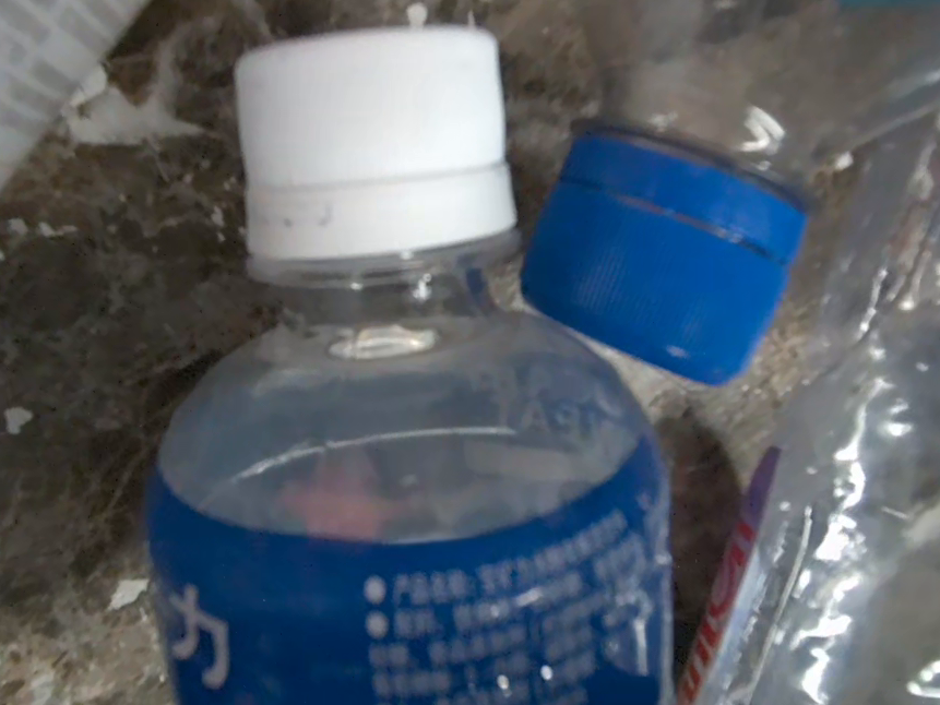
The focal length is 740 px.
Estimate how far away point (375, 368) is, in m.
0.08
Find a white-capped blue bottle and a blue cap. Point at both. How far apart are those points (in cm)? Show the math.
White-capped blue bottle: pixel (411, 514), depth ≈ 6.7 cm
Blue cap: pixel (665, 241), depth ≈ 8.1 cm
Offset across the image ≈ 3.8 cm
Depth offset = 8.1 - 6.7 = 1.4 cm
Total distance = √(offset across the image² + depth offset²) = √(3.8² + 1.4²) = 4.0 cm
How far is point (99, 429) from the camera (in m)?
0.12
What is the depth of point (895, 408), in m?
0.14
